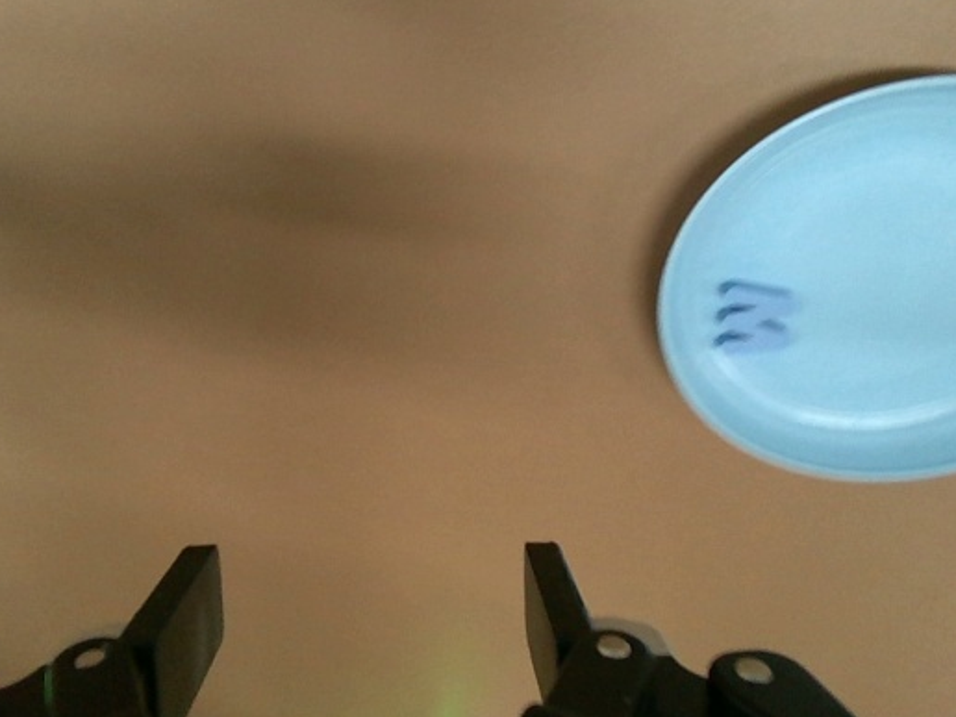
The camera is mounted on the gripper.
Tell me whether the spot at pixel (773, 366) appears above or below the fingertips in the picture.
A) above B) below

A

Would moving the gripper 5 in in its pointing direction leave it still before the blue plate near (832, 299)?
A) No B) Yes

B

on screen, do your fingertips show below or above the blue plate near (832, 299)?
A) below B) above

A

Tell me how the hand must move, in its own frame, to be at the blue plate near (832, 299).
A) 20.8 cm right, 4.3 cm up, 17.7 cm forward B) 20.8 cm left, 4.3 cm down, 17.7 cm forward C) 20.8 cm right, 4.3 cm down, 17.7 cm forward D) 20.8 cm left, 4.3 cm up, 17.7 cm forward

A

